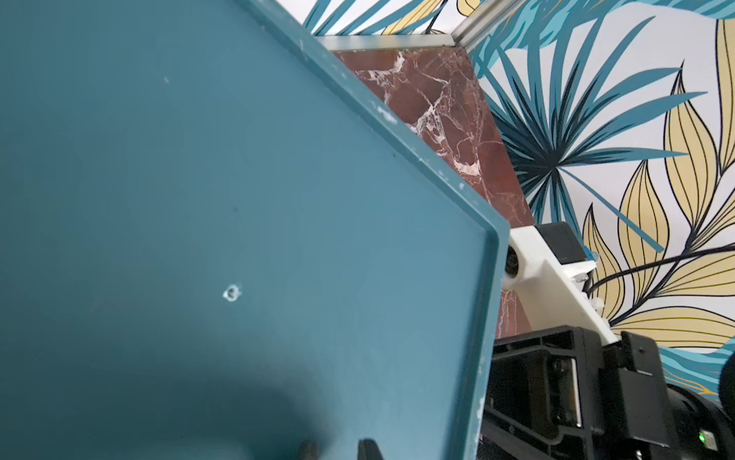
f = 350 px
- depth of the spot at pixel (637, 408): 15.2 cm
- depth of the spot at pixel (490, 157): 62.2 cm
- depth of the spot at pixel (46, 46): 7.8 cm
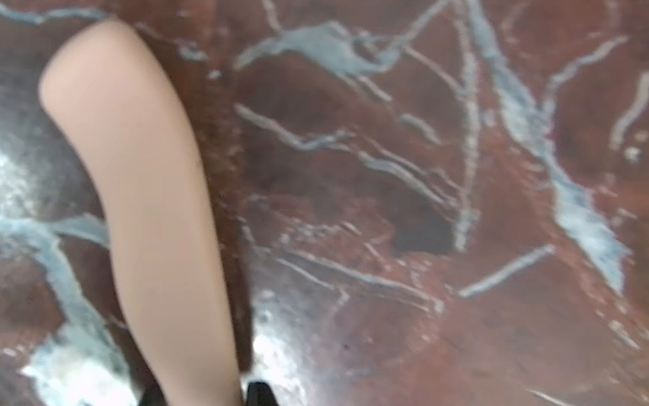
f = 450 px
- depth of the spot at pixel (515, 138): 10.0 cm
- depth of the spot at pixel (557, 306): 12.4 cm
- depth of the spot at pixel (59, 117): 6.2 cm
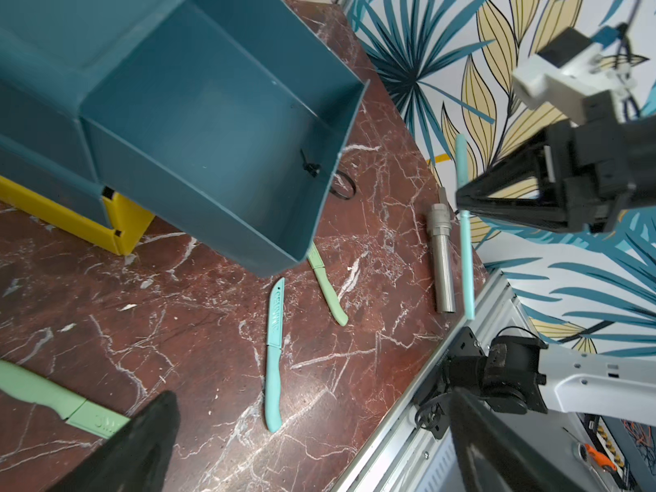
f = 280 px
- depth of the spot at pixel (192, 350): 30.0 cm
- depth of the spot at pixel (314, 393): 36.3 cm
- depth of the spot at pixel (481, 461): 8.1 cm
